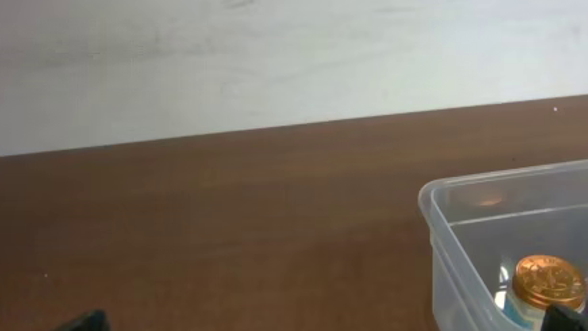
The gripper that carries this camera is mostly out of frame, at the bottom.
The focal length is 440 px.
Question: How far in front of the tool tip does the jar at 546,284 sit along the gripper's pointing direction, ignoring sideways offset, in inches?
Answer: About 5.3 in

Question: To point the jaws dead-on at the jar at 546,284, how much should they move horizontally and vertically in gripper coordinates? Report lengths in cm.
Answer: Right 12.9 cm / down 10.0 cm

